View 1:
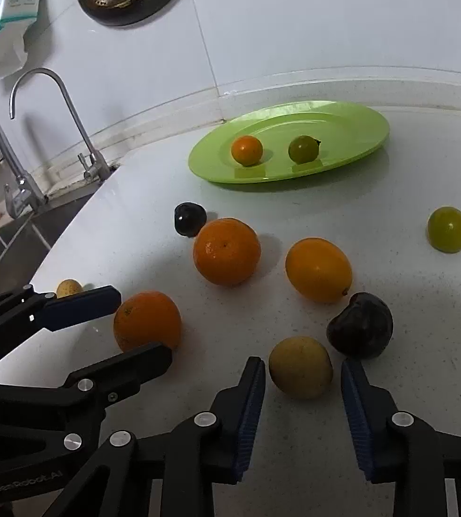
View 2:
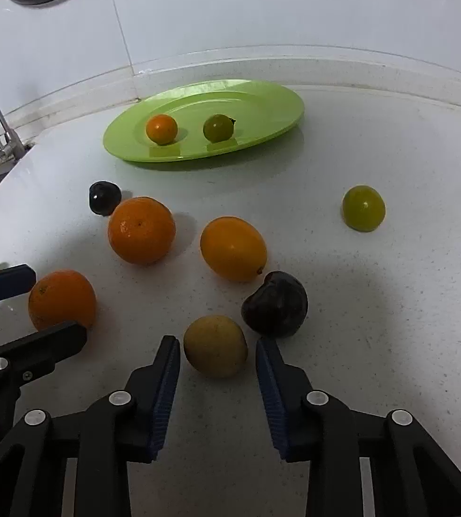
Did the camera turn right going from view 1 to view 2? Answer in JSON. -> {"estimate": "yes"}
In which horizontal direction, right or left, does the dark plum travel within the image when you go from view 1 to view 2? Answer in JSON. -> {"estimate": "left"}
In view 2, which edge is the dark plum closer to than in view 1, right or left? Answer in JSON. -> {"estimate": "left"}
